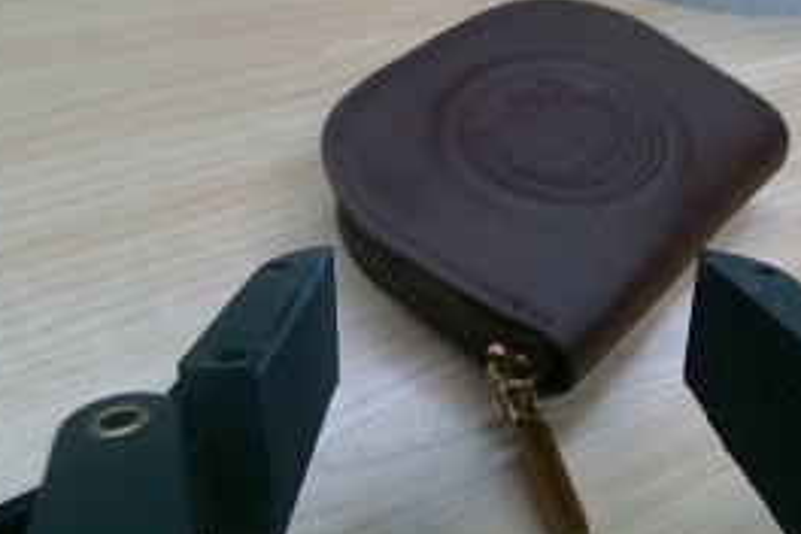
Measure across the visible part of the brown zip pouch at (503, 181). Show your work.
True size ≈ 8.6 cm
Opposite edges: (365, 81), (660, 295)
Size in pixels = √((660 − 365)² + (295 − 81)²) = 364 px
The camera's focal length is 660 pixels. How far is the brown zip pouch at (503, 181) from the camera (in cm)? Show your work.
Depth = focal length × true size ÷ size in pixels = 660 × 8.6 ÷ 364 = 15.6 cm
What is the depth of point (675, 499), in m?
0.133
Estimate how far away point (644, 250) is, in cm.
14.0
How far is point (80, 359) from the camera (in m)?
0.140
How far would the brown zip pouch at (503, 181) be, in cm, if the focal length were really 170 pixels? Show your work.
Depth = focal length × true size ÷ size in pixels = 170 × 8.6 ÷ 364 = 4.0 cm
